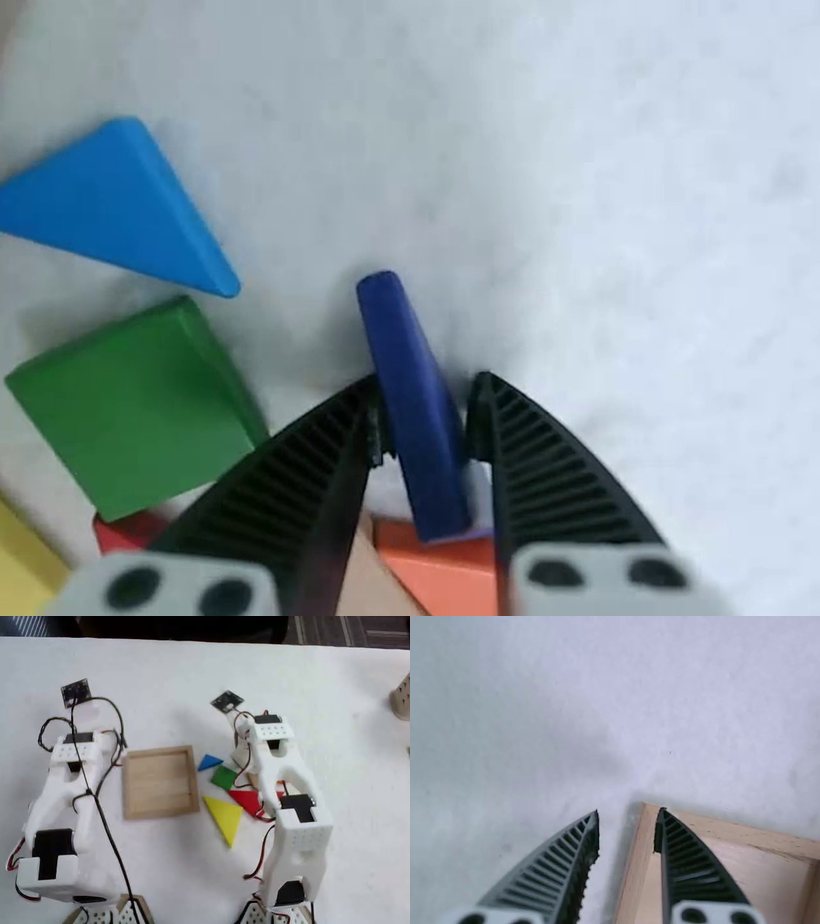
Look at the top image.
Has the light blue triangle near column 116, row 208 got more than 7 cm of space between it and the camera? Yes.
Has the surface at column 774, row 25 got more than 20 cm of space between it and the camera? No.
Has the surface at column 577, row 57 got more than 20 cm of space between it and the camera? No.
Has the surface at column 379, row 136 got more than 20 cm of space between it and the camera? No.
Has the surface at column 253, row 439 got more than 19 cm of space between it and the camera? No.
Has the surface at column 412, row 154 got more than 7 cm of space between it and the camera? Yes.
